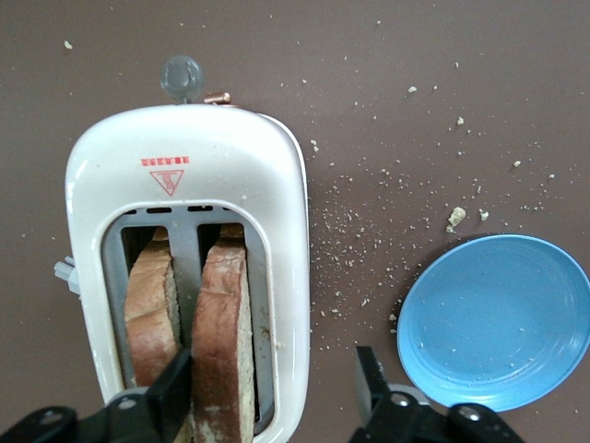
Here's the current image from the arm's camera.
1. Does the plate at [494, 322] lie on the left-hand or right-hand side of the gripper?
right
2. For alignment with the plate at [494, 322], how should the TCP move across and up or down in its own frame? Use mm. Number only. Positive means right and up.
218, -59
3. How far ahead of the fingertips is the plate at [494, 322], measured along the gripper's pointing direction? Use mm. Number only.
207
